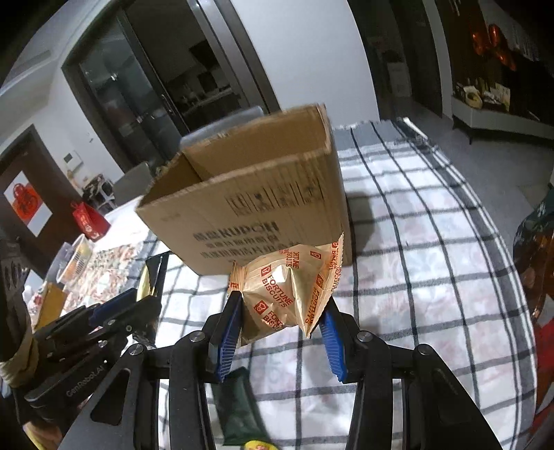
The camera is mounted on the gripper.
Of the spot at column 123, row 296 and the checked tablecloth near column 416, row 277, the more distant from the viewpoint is the checked tablecloth near column 416, row 277.
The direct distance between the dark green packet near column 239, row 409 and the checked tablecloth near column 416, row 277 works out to 9.4 in.
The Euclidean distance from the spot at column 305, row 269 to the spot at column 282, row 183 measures 3.1 in.
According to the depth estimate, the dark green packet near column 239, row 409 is 6.5 in from the camera.
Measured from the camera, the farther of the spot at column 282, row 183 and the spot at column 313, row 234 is the spot at column 313, row 234.
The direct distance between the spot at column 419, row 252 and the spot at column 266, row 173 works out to 7.9 in.
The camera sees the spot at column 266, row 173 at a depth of 6.1 in.
